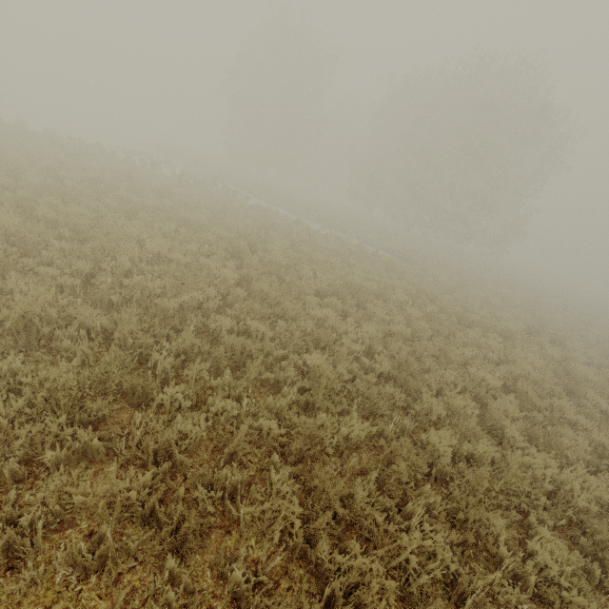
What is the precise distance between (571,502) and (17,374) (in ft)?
24.9

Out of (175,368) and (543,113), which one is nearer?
(175,368)

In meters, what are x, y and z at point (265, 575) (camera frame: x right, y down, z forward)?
(-0.36, 2.53, 2.85)

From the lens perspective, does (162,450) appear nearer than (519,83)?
Yes

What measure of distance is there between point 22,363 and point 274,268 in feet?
20.2

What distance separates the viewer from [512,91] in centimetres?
2750

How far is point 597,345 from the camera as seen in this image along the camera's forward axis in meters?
15.0

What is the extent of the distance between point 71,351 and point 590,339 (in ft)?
68.6

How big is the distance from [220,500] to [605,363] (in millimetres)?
14842

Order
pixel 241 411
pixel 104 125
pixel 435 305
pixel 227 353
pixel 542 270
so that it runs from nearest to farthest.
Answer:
1. pixel 241 411
2. pixel 227 353
3. pixel 435 305
4. pixel 104 125
5. pixel 542 270

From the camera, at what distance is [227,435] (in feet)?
12.0

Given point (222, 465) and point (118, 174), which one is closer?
point (222, 465)

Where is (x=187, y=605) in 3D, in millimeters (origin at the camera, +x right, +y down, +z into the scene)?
(-959, 2477, 2504)

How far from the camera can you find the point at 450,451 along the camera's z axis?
451 centimetres

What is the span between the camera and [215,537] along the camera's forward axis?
2.99m

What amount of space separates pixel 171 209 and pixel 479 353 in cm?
1149

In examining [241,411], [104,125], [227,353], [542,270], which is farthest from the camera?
[542,270]

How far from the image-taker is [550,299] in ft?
80.3

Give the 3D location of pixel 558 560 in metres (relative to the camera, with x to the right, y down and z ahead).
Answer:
(3.03, 3.06, 3.63)

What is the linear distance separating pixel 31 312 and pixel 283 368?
149 inches

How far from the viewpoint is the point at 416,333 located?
27.5 ft
